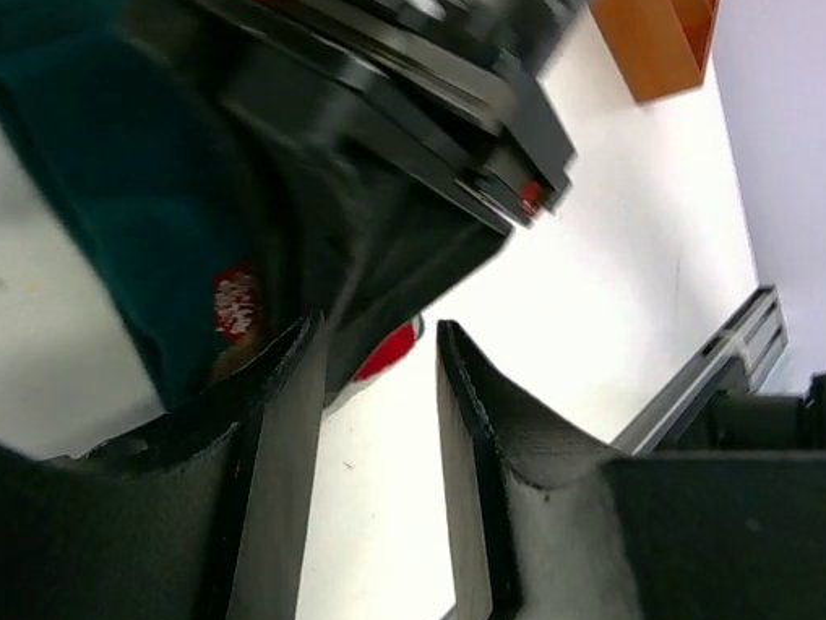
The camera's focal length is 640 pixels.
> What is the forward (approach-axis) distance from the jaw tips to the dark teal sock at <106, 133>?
5.0 cm.
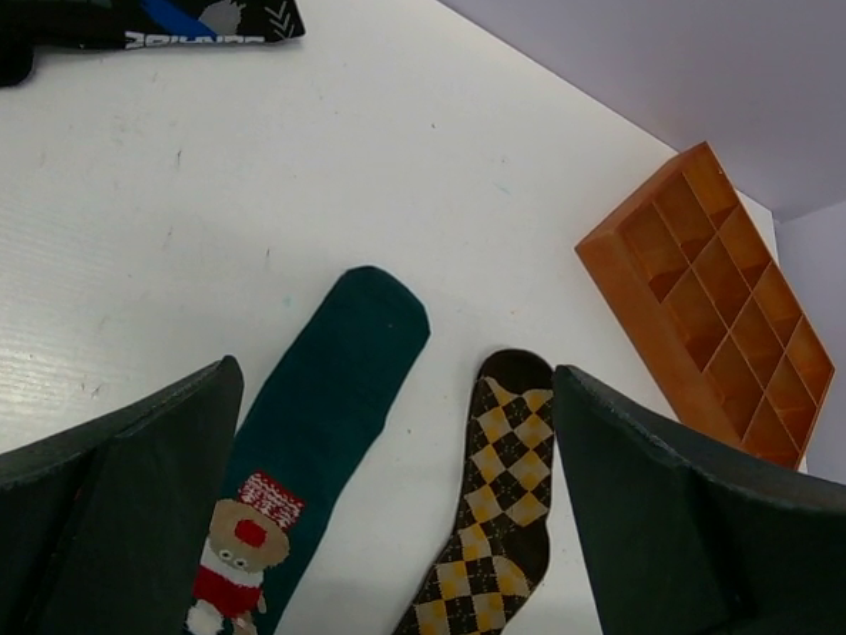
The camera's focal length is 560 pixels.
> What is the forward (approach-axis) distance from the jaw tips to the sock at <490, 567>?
3.4 cm.
